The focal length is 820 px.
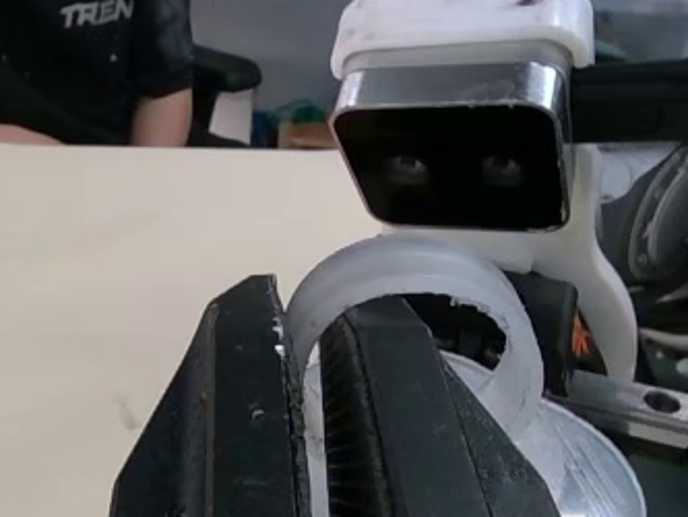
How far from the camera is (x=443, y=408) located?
7.3cm

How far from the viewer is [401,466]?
2.61 inches

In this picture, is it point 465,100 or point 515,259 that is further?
point 515,259

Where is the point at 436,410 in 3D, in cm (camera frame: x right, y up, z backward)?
(0.8, -1.3, -7.3)

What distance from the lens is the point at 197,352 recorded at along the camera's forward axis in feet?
0.261

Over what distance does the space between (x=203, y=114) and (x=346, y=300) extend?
3.392 ft

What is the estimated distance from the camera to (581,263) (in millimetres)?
188

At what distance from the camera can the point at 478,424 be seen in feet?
0.245

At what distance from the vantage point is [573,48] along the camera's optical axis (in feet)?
0.486

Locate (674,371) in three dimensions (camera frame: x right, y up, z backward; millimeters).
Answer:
(126, -44, -335)

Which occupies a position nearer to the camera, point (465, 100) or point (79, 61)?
point (465, 100)

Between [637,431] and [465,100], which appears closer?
[465,100]

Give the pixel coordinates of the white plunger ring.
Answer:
(426,267)

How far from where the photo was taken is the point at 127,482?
2.66 inches

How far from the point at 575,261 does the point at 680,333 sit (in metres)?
0.159

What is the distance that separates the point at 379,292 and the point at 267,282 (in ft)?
0.043

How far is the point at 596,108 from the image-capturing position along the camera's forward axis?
152mm

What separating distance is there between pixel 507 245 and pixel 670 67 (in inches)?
1.95
